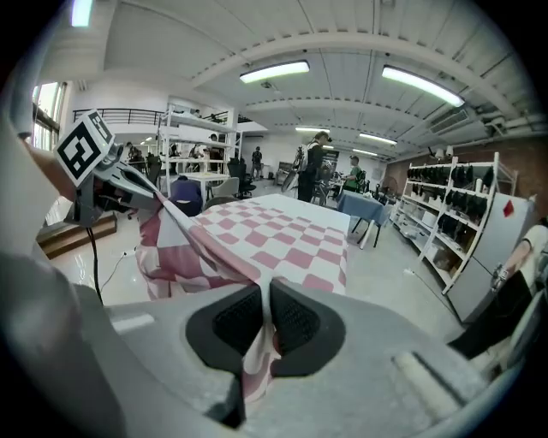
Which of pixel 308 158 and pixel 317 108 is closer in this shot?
pixel 308 158

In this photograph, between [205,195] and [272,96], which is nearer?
[205,195]

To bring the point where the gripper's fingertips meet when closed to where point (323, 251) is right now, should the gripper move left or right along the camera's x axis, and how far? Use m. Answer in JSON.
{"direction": "right", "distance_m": 0.194}

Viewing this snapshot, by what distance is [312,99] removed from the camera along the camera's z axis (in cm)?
247.4

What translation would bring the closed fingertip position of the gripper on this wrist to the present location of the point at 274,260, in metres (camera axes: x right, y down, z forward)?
(0.015, 0.088, 0.279)

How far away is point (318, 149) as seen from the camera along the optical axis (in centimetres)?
180.0

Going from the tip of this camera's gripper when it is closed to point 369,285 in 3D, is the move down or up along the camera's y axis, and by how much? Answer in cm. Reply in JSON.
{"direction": "down", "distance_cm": 76.5}

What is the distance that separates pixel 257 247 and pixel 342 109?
3.734 m

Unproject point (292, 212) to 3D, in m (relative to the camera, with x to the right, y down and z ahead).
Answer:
(0.128, -0.016, 0.791)

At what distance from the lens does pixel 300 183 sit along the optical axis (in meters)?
2.127

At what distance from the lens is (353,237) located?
222.2 centimetres

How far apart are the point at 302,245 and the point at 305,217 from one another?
30.6 centimetres

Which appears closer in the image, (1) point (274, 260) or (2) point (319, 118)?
(1) point (274, 260)

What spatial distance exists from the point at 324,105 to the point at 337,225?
336.7 centimetres

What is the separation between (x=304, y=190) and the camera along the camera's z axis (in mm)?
2143

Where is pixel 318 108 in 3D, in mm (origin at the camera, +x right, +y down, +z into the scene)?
(1249, -2890, 2779)

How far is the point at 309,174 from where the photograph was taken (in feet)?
6.570

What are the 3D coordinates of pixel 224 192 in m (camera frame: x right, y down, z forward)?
(-0.689, -0.338, 1.810)

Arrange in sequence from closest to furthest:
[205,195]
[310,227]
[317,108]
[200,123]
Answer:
1. [310,227]
2. [205,195]
3. [200,123]
4. [317,108]

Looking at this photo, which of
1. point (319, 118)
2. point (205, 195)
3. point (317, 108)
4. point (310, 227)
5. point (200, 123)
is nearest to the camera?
point (310, 227)

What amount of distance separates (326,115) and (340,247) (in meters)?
4.330

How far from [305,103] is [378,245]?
12.029 feet

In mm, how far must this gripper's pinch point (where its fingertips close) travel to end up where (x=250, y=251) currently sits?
320

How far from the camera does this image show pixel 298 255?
0.414 meters

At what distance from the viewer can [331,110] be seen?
2.763 meters

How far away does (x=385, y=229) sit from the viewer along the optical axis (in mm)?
2735

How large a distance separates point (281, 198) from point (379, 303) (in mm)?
1489
